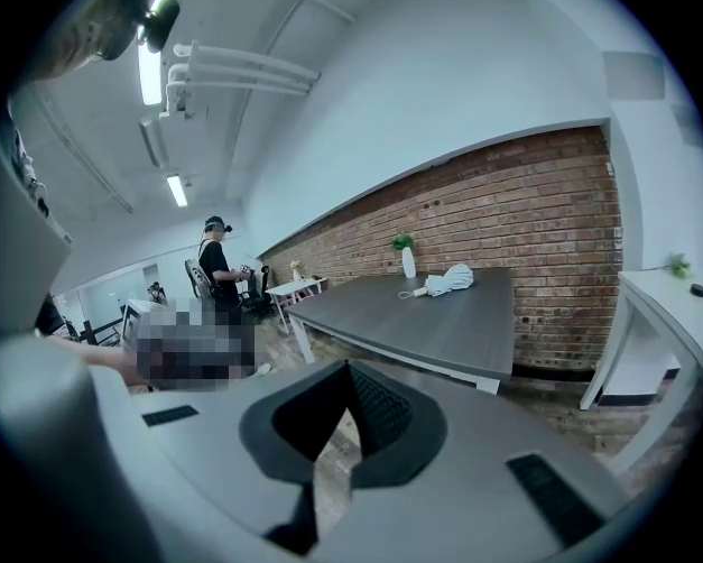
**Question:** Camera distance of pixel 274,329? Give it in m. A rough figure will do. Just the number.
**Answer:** 2.76

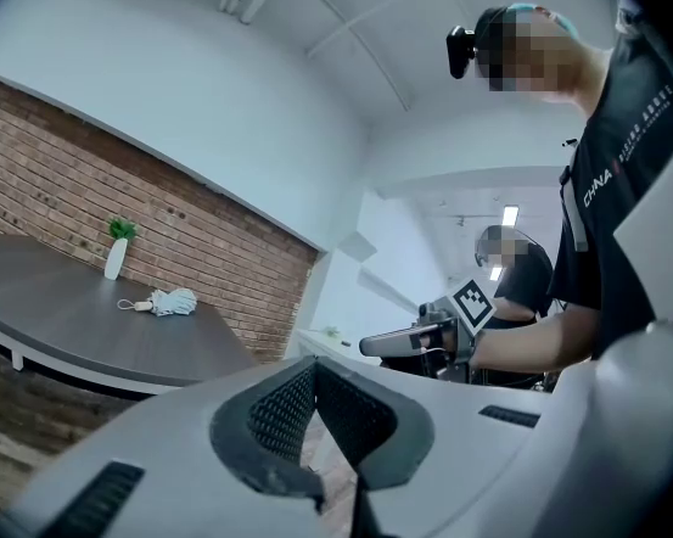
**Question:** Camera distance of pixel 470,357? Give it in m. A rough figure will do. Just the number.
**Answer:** 0.20

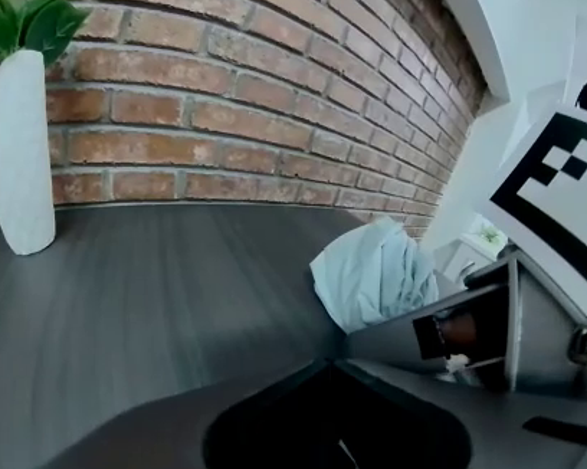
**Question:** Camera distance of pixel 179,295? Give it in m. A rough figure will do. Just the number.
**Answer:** 0.19

